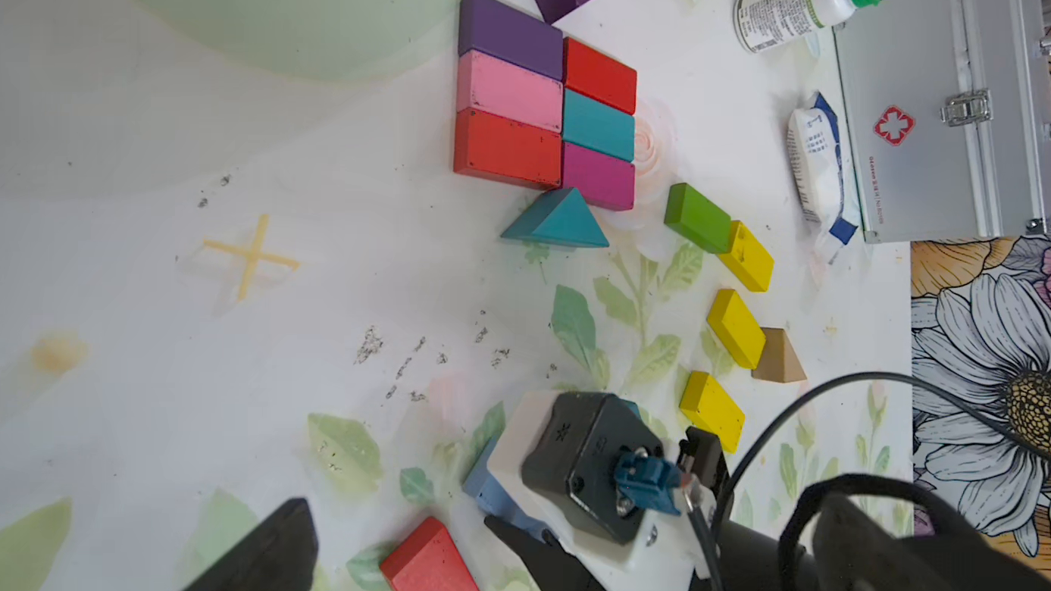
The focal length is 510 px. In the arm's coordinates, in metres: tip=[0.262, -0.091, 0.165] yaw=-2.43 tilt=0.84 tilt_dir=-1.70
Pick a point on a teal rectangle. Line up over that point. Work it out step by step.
Teal rectangle: at (599, 127)
Where the gripper would land: (331, 382)
Error right in the picture ~ 0.151 m
Error up in the picture ~ 0.127 m
Picture right, in the arm's axes = (cos(yaw), sin(yaw)) = (cos(-2.43), sin(-2.43)) = (-0.757, -0.653)
Picture up, in the arm's axes = (-sin(yaw), cos(yaw)) = (0.653, -0.757)
Move = error right * picture right + error up * picture up = 0.151 * (-0.757, -0.653) + 0.127 * (0.653, -0.757) = (-0.031, -0.195) m
Goal = tip + move = (0.262, -0.091) + (-0.031, -0.195) = (0.231, -0.286) m
Distance to move = sqrt((-0.031)**2 + (-0.195)**2) = 0.197 m
Lined up before the move (within 0.02 m)? 0.197 >= 0.02, so no
